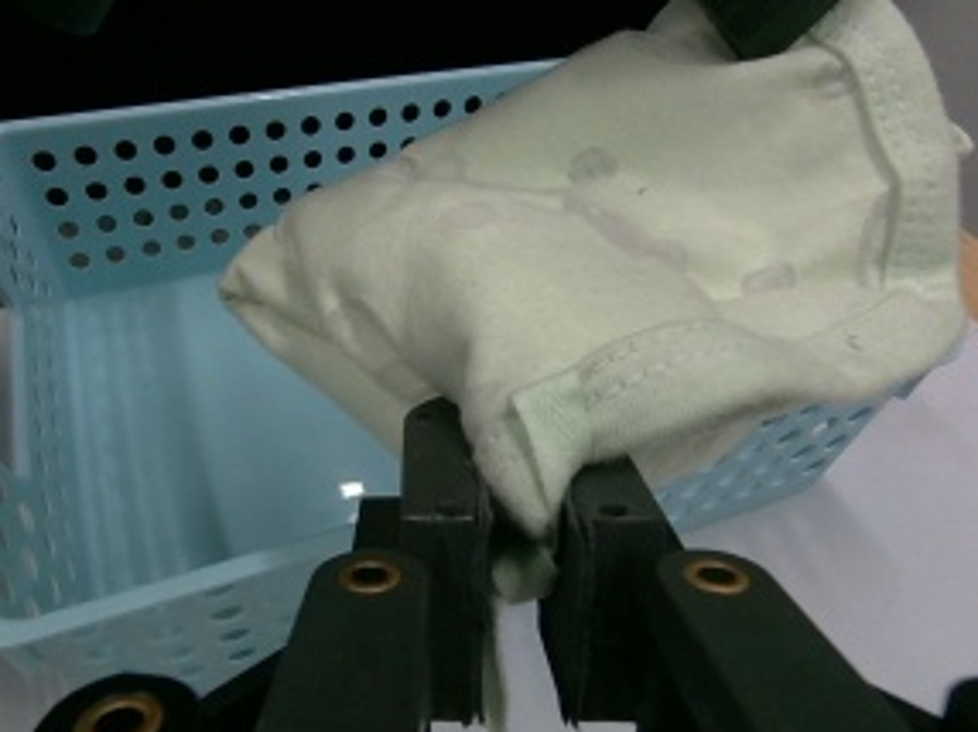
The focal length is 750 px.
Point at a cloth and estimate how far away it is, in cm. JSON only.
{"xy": [641, 265], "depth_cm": 10.2}
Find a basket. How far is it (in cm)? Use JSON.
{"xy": [148, 470], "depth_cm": 27.7}
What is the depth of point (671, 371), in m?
0.089
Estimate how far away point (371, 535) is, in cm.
8.5
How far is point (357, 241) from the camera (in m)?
0.112
